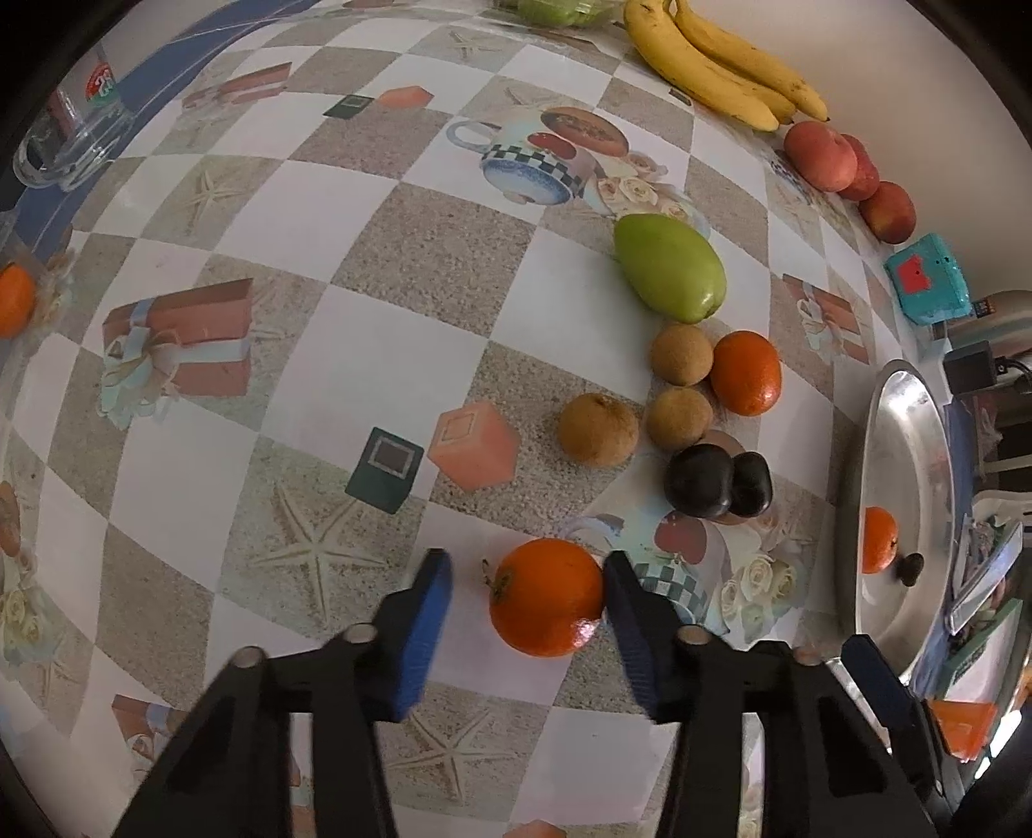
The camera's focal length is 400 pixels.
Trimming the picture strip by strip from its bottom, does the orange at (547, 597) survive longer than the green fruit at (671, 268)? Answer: No
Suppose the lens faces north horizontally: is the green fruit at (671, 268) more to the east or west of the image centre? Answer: East
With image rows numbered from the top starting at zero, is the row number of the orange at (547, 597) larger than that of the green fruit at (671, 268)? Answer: Yes
